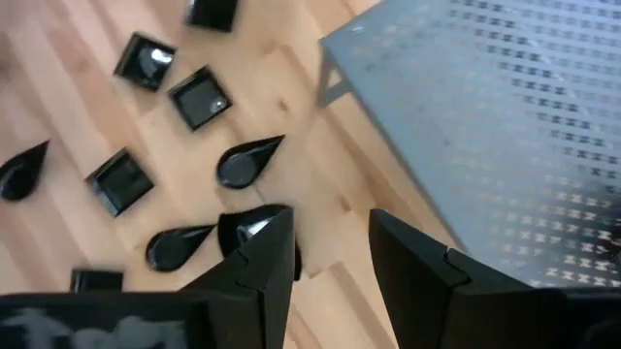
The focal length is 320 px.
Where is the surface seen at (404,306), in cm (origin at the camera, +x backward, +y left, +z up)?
(-8.1, -2.4, -3.5)

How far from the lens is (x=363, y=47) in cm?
24.3

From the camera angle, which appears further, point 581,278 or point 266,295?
point 581,278

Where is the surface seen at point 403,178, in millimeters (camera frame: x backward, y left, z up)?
(-387, -115, -9)

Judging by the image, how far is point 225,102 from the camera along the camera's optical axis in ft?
1.286

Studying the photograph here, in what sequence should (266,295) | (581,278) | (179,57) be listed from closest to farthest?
1. (266,295)
2. (581,278)
3. (179,57)

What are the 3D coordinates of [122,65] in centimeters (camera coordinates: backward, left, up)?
(-39.3, 23.3, 13.3)

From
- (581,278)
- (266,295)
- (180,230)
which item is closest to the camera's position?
(266,295)

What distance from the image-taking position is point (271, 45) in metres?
0.405

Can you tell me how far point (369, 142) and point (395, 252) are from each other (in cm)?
31.7

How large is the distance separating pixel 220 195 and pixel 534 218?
0.316 metres

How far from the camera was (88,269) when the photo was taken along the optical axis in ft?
1.238

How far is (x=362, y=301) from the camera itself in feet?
1.224

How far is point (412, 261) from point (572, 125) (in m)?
0.248

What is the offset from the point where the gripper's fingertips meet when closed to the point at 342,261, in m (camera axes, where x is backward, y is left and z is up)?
(-0.269, -0.029, -0.088)

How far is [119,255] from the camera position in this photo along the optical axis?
38.3 cm

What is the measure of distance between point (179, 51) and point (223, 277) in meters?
0.414

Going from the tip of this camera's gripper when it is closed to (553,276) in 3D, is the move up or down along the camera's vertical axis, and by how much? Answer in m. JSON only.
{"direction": "down", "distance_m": 0.058}

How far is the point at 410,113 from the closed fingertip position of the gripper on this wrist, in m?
0.158

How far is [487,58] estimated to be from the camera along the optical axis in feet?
0.794

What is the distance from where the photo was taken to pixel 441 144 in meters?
0.237

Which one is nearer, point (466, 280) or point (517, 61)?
point (466, 280)

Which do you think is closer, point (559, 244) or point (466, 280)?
point (466, 280)

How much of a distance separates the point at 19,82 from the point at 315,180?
40.1 cm

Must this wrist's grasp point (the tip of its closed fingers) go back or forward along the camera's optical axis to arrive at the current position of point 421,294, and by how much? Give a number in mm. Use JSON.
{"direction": "back", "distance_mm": 38}

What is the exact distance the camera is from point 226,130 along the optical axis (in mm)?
395
